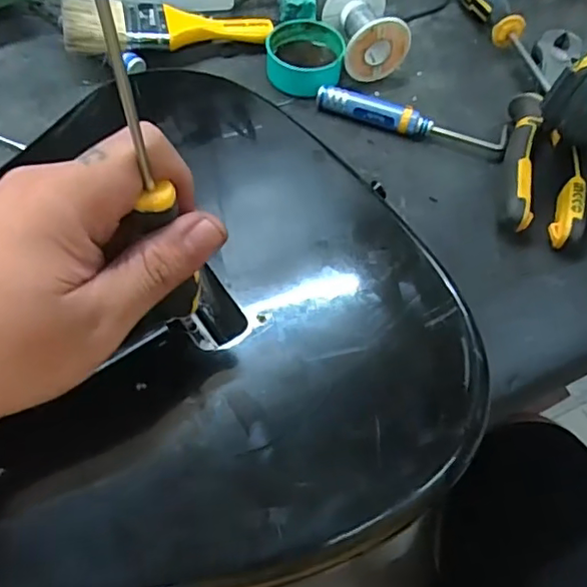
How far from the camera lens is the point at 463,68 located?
0.485 metres

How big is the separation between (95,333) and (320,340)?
0.350ft

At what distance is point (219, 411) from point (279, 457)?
34 millimetres

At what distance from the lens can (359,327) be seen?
0.926 feet

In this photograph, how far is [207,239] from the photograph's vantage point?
0.231 metres

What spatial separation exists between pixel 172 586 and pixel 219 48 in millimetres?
402

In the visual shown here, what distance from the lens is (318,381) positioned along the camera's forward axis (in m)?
0.266

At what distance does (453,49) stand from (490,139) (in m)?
0.114

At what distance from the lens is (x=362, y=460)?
0.248m

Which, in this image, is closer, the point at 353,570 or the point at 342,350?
the point at 342,350

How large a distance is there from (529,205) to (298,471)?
0.800 feet

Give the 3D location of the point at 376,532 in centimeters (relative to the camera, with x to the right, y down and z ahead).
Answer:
(3.4, 9.9, 23.9)

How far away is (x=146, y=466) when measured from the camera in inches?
9.64

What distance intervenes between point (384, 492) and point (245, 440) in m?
0.062

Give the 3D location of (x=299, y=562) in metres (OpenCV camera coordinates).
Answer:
(0.002, 0.107, 0.231)

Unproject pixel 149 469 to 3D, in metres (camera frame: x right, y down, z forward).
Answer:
(-0.061, 0.074, 0.244)

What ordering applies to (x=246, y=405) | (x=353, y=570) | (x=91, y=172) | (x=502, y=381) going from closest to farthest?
(x=91, y=172) < (x=246, y=405) < (x=502, y=381) < (x=353, y=570)

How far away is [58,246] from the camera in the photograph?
20.3cm

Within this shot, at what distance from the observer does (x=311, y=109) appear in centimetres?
45.4

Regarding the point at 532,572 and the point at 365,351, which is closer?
the point at 365,351

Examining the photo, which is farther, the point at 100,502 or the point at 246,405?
the point at 246,405

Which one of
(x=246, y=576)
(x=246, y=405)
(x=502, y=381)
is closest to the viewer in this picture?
(x=246, y=576)

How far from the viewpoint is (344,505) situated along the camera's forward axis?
239 millimetres
